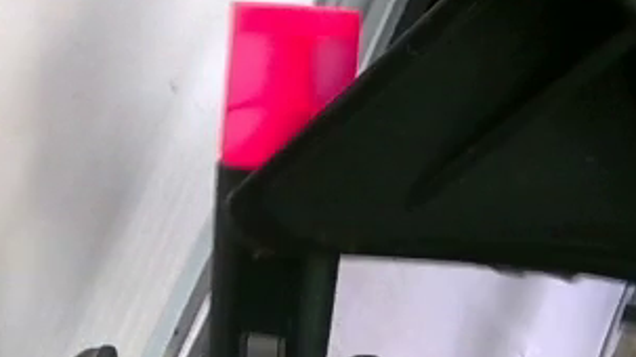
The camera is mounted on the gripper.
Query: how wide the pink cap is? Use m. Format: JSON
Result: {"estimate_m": 0.022}
